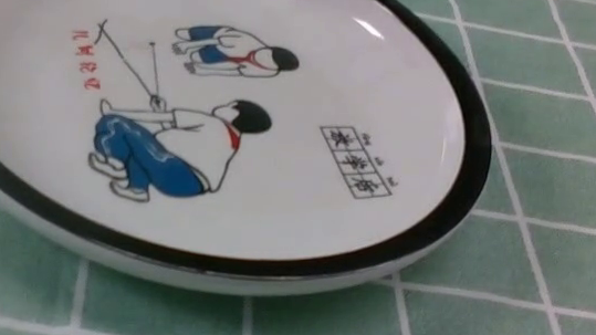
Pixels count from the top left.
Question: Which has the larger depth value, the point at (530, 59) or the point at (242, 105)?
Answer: point at (530, 59)

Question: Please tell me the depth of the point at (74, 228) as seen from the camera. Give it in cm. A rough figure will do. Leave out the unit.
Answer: 27

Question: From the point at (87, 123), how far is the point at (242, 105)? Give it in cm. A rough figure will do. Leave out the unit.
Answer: 6

